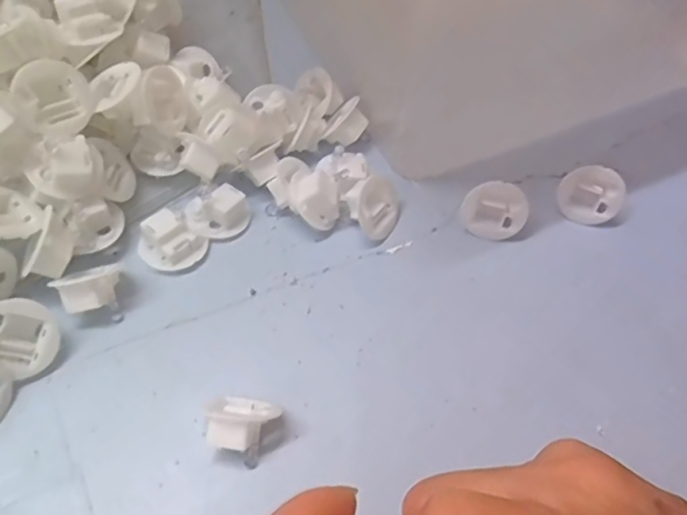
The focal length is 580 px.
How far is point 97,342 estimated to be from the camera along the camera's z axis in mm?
257

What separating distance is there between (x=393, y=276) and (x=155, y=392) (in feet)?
0.405

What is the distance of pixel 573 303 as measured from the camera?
293 mm

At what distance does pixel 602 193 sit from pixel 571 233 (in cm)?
2.6

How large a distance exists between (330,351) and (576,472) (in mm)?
132

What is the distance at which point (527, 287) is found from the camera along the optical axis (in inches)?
11.56

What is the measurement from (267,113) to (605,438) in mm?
221

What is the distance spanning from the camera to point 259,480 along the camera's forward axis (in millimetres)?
231

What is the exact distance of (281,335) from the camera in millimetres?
268

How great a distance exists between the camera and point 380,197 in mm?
306

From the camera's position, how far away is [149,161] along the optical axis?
0.302m

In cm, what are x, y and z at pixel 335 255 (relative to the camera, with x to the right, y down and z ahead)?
(-0.4, -0.1, 29.5)

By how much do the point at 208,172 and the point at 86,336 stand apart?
9.6cm

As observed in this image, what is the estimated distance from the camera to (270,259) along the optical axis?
0.290 meters

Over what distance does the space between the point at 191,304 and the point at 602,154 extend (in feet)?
0.826

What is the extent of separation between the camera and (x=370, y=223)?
29.4cm

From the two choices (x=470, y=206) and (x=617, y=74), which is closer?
(x=470, y=206)

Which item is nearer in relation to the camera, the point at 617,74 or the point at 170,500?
the point at 170,500

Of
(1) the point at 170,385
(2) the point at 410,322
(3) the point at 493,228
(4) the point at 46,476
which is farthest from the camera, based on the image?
(3) the point at 493,228

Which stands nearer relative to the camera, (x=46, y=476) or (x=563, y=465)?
(x=563, y=465)

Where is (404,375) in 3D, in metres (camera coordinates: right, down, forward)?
(0.028, 0.053, 0.262)

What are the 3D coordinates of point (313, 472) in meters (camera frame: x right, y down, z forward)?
(-0.012, 0.087, 0.234)

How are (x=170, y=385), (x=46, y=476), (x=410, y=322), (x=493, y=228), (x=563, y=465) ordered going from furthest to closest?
(x=493, y=228)
(x=410, y=322)
(x=170, y=385)
(x=46, y=476)
(x=563, y=465)
